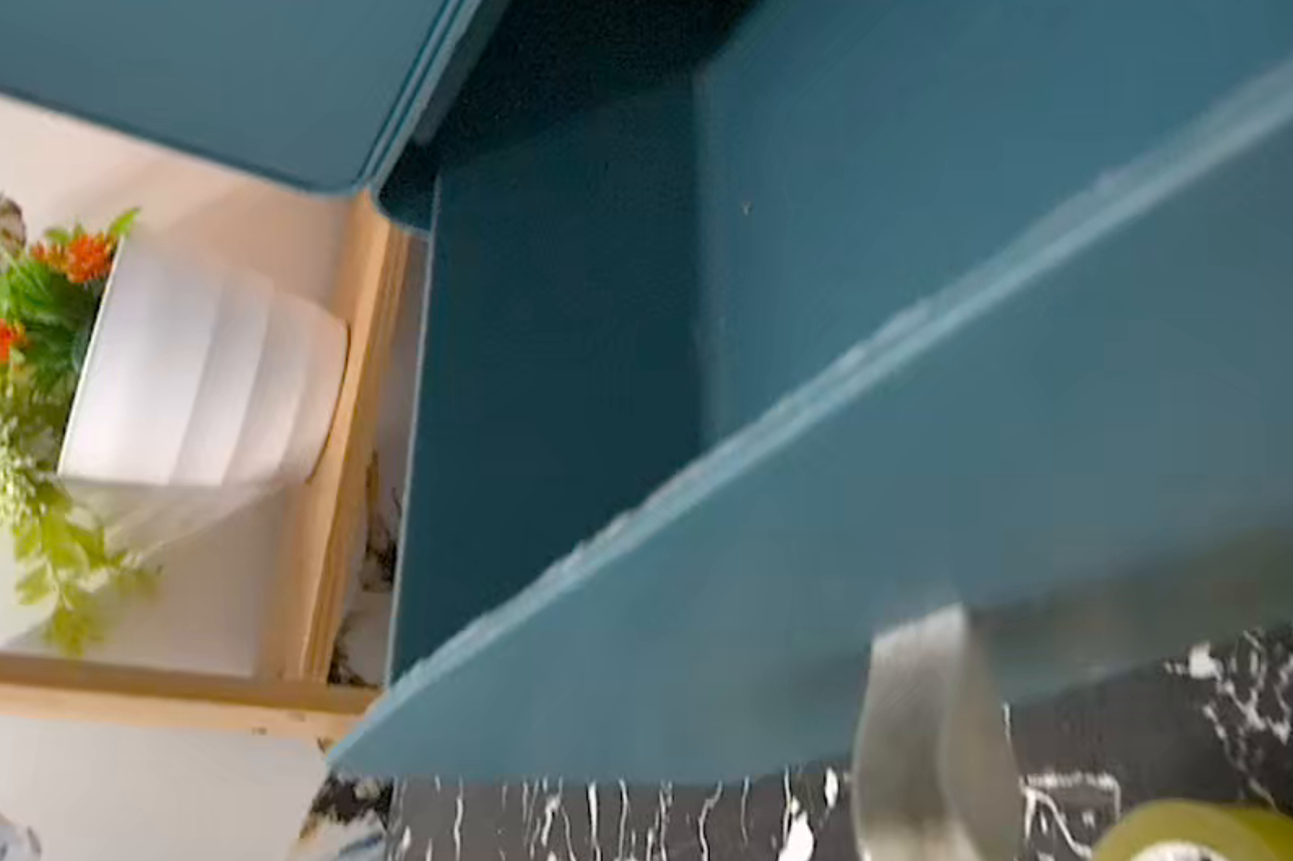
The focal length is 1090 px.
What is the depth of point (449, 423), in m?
0.181
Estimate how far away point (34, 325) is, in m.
0.550
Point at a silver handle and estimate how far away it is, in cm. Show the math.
Position in the image: (934, 749)
Opposite edges: (849, 777), (1011, 740)
Size in the image = sqrt((1011 - 849)^2 + (777 - 740)^2) = 166 px
Actual size ≈ 1.5 cm
Depth = focal length * actual size / size in the image = 1090 * 1.5 / 166 = 9.8 cm
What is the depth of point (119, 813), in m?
0.601
